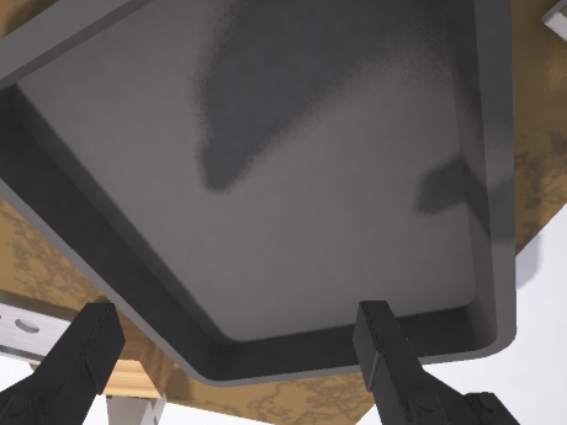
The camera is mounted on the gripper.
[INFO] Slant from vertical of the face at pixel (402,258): 90°
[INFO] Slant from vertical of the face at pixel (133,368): 90°
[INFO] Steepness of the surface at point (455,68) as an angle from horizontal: 89°
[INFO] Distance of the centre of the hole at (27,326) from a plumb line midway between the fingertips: 20 centimetres
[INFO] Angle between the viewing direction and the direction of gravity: 36°
